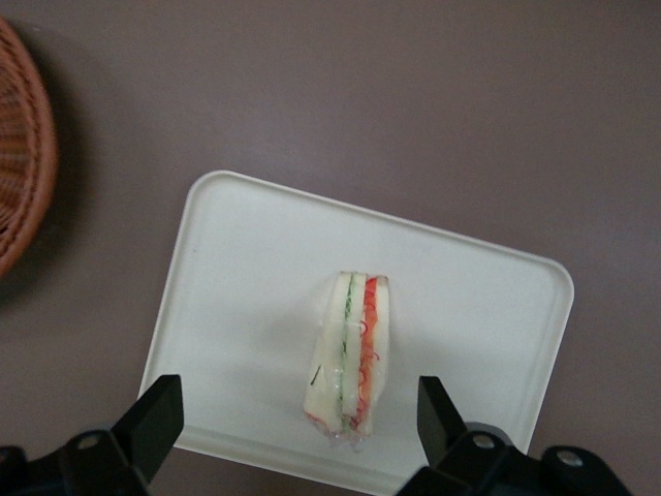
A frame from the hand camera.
Guess how far the sandwich is from the lens. In mm, please. Digits only. Answer "skip" if you can't see it. -> 347
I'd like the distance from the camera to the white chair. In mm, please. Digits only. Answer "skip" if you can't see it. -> skip
If I'm looking through this camera, how far away is the tray at (249, 269) (mm)? Digits only. Answer "skip" if you can't see it. -> 383
